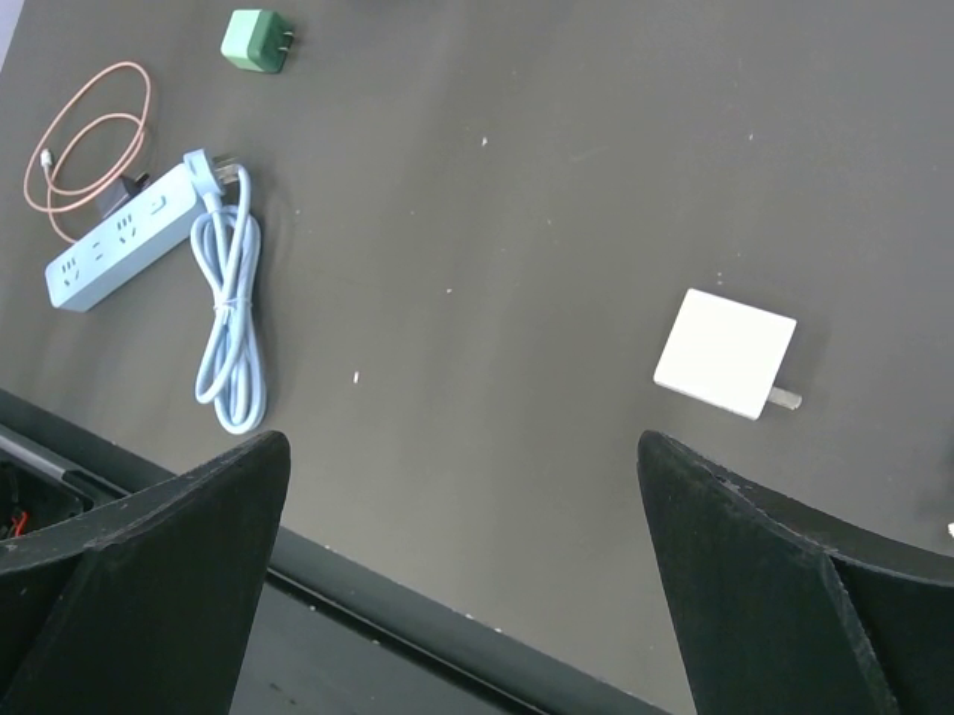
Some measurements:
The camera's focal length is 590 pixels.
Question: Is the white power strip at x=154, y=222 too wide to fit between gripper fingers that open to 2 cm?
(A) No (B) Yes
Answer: (B) Yes

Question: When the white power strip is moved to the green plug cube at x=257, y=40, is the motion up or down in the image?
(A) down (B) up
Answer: (B) up

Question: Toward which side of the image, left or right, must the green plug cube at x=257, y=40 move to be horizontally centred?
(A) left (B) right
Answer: (B) right

